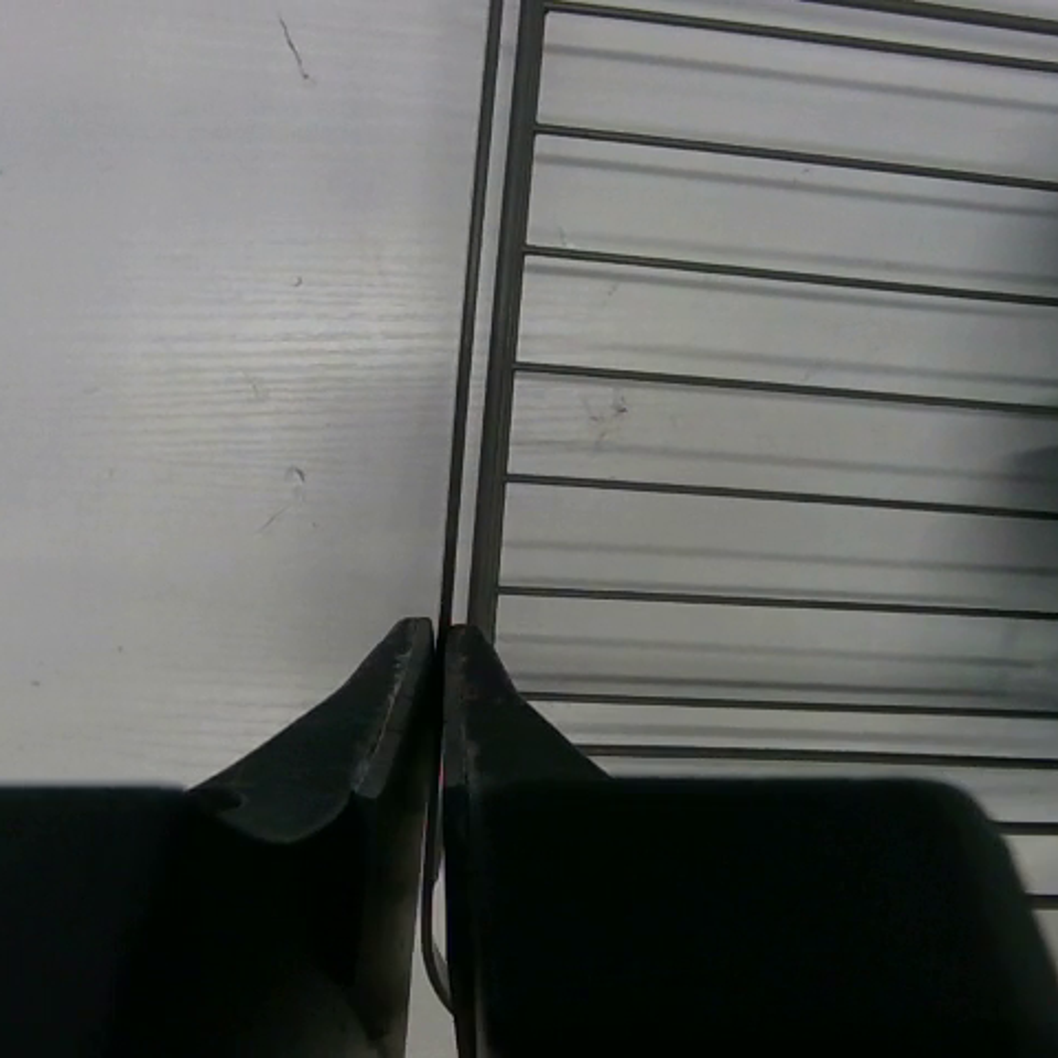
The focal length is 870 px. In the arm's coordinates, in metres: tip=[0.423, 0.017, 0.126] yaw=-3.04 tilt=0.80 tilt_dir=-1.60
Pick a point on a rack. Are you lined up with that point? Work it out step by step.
Rack: pixel (1043, 54)
Going straight down, the gripper lands at: (442, 641)
Gap right in the image ≈ 0.182 m
Gap up in the image ≈ 0.150 m
Image right, in the arm's axes = (cos(yaw), sin(yaw)) = (cos(-3.04), sin(-3.04)) = (-0.995, -0.101)
Image up, in the arm's axes = (-sin(yaw), cos(yaw)) = (0.101, -0.995)
Move = gap right × image right + gap up × image up = 0.182 × (-0.995, -0.101) + 0.150 × (0.101, -0.995) = (-0.166, -0.168) m
New position = tip + move = (0.423, 0.017) + (-0.166, -0.168) = (0.257, -0.151) m
Distance to move = √((-0.166)² + (-0.168)²) = 0.236 m
Lined up (within 0.02 m)? 0.236 ≥ 0.02, so no
